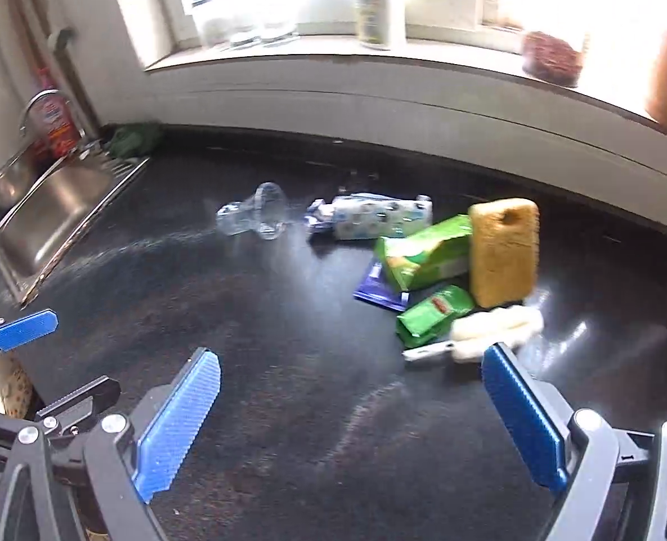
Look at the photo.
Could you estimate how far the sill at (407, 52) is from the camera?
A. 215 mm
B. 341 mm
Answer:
B.
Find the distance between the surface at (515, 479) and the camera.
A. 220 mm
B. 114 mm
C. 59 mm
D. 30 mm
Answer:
A.
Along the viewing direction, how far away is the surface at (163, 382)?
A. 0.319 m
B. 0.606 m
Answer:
A.
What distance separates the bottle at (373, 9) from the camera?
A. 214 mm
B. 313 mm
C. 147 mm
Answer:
B.
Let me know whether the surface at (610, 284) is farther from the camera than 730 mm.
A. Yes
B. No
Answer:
B.
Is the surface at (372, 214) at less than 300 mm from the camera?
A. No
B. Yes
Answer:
A.
